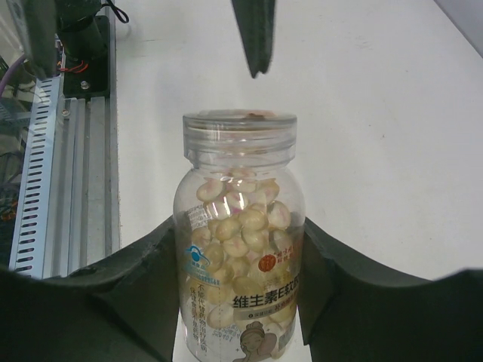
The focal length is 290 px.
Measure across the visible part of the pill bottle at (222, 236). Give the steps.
True size ~ 4.6 cm
Opposite edges: (176, 236), (302, 236)
Size in the image = 302 - 176 = 126 px
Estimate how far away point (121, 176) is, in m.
0.407
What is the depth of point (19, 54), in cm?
51.5
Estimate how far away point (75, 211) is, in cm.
38.2
